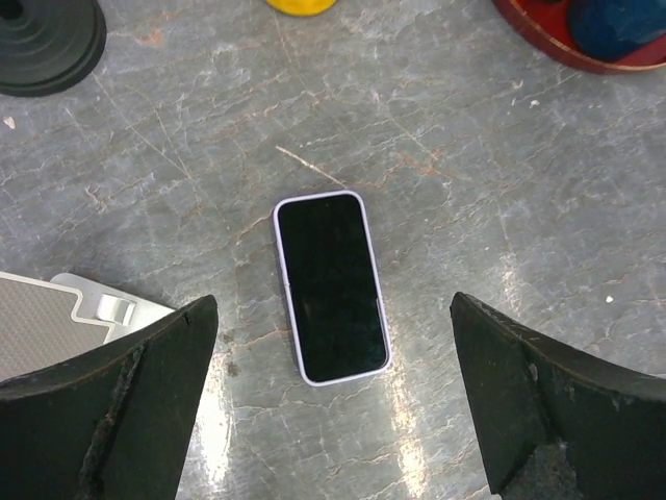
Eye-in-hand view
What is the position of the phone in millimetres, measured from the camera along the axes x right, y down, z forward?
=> (-7, 27, 327)
